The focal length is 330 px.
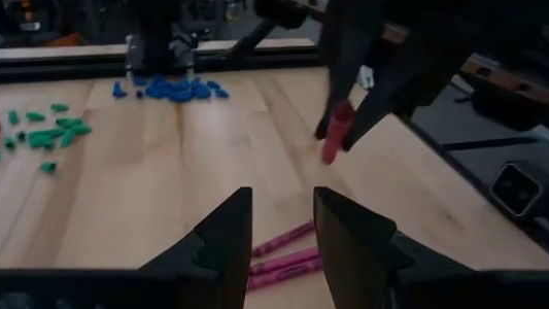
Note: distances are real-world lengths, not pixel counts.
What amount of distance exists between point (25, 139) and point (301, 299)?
404 mm

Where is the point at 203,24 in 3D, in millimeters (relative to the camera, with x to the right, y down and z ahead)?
(-672, -1229, 3077)

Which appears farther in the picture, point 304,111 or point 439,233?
point 304,111

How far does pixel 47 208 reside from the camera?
0.330 m

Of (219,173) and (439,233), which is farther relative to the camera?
(219,173)

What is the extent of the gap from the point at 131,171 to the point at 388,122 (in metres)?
0.379

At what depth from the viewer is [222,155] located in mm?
424

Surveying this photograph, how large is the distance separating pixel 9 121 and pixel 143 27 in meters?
0.253

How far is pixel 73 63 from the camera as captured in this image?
0.594m

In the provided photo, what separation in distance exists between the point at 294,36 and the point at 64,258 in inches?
26.84

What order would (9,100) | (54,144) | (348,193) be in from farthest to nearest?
(9,100) → (54,144) → (348,193)

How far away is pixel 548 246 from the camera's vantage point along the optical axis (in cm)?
33.6

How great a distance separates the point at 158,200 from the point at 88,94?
299 mm

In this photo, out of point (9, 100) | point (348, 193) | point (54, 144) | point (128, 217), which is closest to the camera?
point (128, 217)

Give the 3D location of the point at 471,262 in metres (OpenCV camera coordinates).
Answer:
(0.181, 0.099, 0.316)

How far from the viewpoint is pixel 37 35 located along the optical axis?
77.83 inches

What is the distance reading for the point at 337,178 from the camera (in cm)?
40.1

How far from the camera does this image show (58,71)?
1.863ft

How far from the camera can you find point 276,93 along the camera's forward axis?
582mm

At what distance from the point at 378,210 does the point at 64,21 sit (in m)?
2.679

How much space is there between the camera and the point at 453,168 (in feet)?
1.432

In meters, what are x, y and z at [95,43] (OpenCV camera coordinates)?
(-1.401, -0.865, 2.504)
